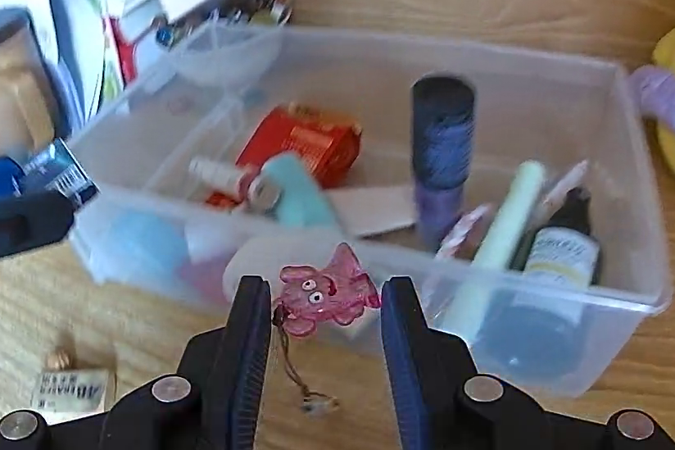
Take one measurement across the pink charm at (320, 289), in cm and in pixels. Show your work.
Real size ≈ 1.6 cm
Edges: (310, 266), (334, 323)
Size in pixels = √((334 - 310)² + (323 - 266)²) = 62 px
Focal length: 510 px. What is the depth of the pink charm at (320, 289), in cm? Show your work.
Depth = focal length · real size / size in pixels = 510 · 1.6 / 62 = 13.2 cm
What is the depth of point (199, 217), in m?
0.181
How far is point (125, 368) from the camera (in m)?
0.214
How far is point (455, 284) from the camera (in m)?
0.153
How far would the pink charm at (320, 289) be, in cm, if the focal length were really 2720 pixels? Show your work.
Depth = focal length · real size / size in pixels = 2720 · 1.6 / 62 = 70.2 cm
